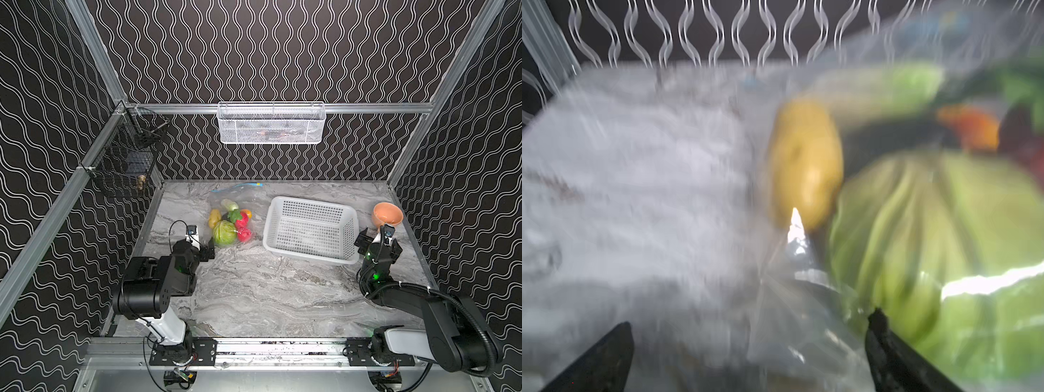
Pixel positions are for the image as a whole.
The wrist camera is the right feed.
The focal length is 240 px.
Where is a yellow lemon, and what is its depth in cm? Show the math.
Position in the image: (804, 163)
Endpoints: (769, 165), (843, 165)
Size in pixels = 843 − 769 = 74 px
Actual size ≈ 4.5 cm
Distance from the camera = focal length × actual size / size in pixels = 240 × 4.5 / 74 = 14.6 cm
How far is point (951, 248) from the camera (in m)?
0.094
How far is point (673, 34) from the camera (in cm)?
37.5
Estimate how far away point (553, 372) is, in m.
0.127
